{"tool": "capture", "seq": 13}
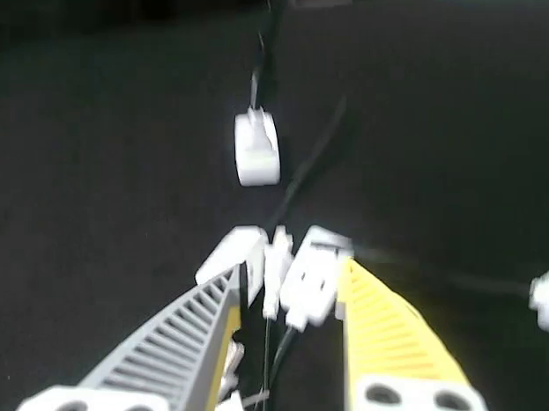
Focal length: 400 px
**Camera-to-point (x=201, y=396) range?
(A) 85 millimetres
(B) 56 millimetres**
A

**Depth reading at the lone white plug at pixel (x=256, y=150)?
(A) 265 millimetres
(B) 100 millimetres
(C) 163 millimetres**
A

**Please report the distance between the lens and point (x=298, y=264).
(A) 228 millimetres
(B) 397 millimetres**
A

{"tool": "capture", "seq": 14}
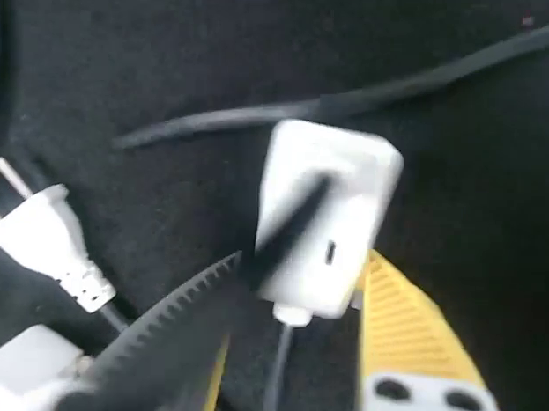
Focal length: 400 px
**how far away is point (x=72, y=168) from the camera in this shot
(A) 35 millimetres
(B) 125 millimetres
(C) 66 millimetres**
B

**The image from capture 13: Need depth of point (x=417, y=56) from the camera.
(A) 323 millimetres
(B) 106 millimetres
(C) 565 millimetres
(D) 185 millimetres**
A

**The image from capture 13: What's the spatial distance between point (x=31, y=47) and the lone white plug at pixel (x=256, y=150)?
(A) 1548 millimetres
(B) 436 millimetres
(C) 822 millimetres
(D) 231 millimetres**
D

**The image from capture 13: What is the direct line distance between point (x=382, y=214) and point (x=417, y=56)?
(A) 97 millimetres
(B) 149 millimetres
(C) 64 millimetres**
B

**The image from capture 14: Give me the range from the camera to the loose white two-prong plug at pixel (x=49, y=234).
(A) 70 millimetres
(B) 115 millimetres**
B

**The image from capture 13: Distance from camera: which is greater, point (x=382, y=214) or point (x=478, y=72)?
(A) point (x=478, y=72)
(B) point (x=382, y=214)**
A

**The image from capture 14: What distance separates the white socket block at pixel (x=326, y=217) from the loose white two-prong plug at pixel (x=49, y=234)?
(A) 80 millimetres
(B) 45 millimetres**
A

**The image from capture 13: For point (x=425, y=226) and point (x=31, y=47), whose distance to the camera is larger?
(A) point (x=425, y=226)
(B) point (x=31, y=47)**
B

